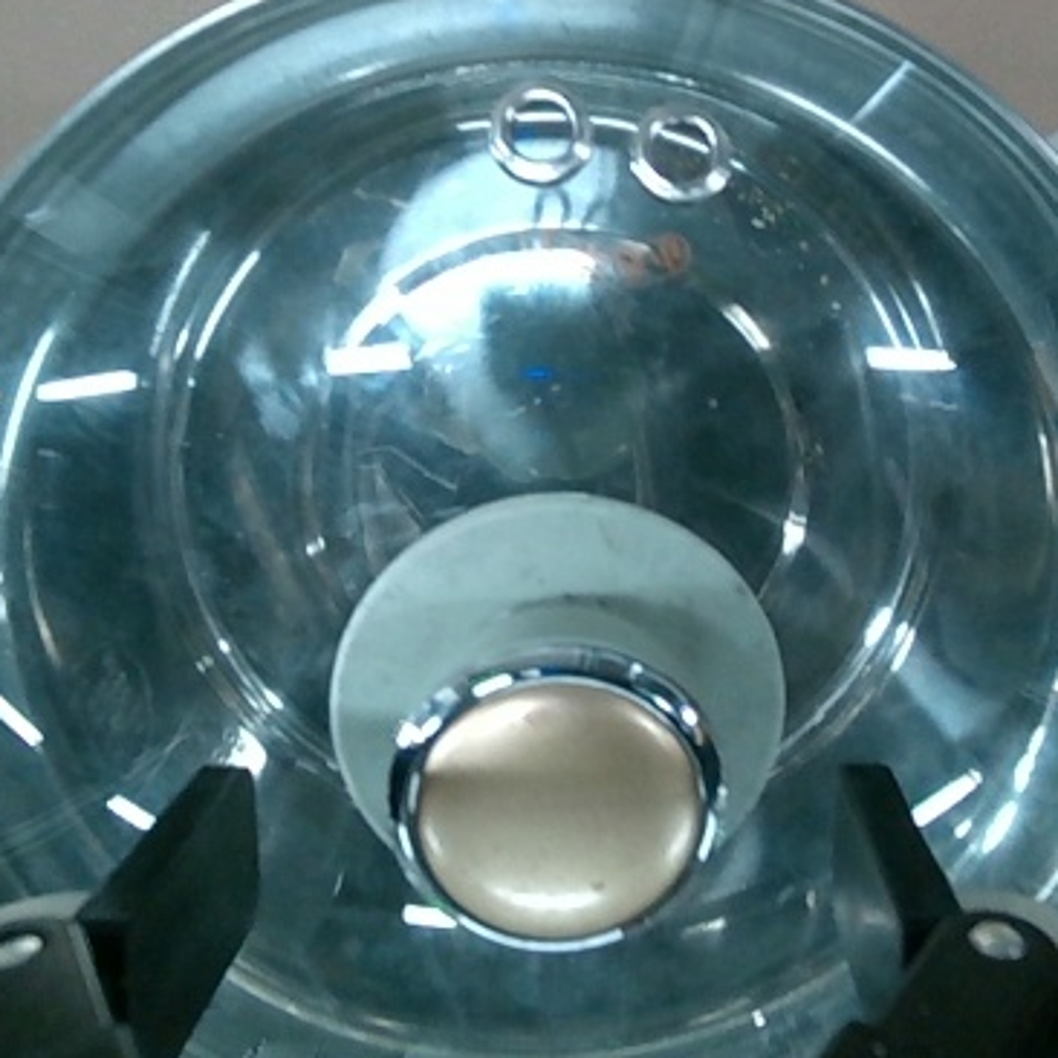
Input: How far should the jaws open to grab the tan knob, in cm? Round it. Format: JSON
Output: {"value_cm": 4}
